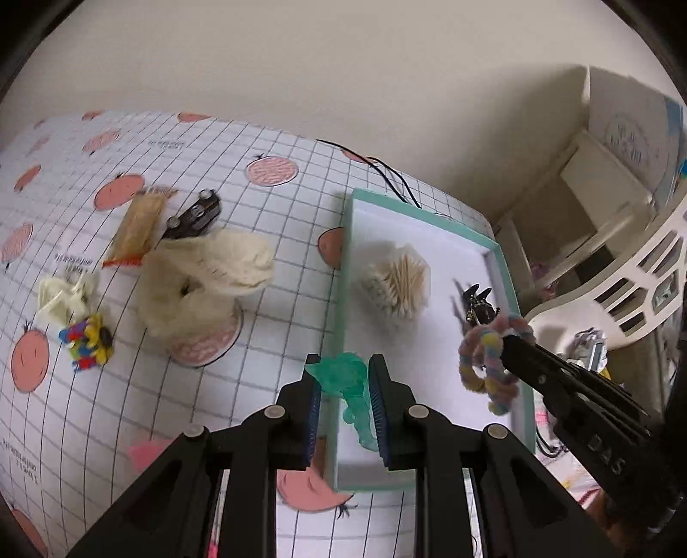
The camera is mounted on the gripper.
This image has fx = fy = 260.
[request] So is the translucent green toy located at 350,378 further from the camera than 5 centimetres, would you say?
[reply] Yes
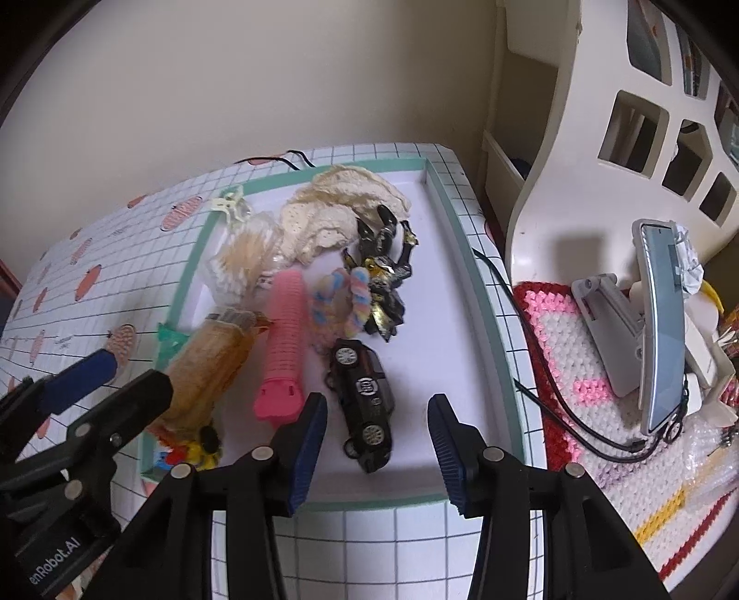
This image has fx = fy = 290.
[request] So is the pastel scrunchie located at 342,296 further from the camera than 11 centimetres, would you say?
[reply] Yes
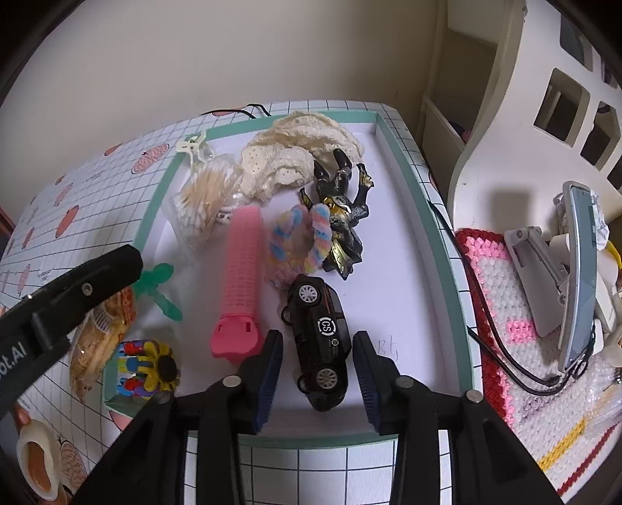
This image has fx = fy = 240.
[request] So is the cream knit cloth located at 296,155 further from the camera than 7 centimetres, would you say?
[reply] Yes
